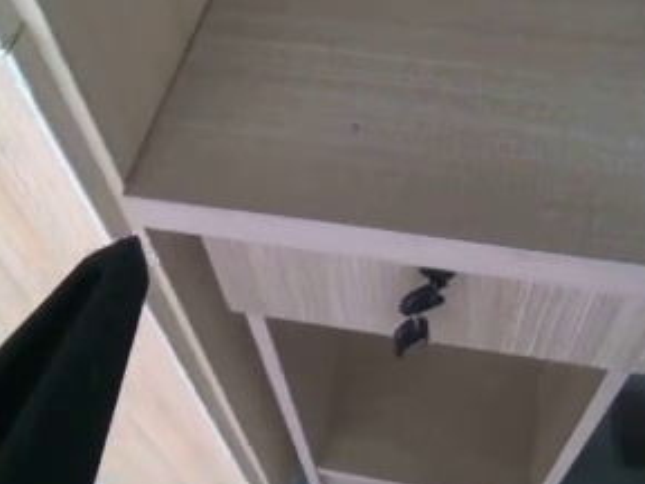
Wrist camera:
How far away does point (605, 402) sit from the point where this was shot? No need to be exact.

around 546 mm

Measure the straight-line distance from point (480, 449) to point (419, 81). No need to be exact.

around 575 mm

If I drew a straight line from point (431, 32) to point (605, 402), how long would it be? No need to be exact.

around 311 mm

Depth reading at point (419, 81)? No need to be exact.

around 429 mm

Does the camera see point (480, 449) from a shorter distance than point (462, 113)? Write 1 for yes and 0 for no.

0

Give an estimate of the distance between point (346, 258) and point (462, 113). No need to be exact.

around 106 mm

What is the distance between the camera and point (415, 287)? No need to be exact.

around 426 mm

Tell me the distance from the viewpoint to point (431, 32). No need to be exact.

around 452 mm

